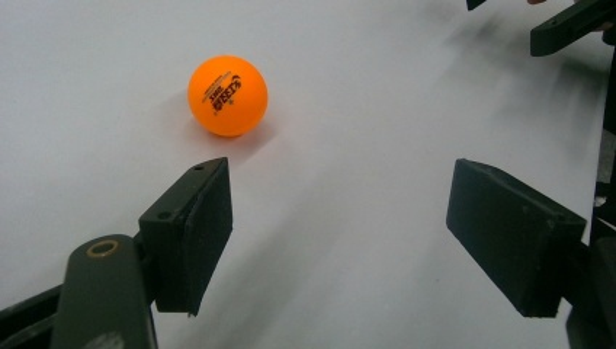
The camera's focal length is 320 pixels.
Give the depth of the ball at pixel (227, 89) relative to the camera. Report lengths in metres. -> 0.143 metres
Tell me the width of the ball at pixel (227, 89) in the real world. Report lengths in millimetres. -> 37 millimetres
